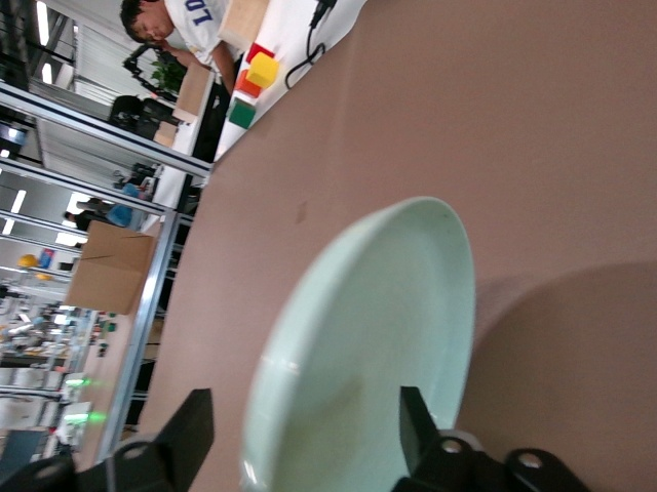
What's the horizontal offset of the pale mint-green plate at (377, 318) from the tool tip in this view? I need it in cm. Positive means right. 3.1
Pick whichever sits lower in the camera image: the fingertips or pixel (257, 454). pixel (257, 454)
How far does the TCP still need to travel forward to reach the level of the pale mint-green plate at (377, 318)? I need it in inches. 0.9
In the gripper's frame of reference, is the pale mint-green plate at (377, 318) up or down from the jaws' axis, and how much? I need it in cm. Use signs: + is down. -2.9
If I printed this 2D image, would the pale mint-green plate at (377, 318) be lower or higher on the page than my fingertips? higher
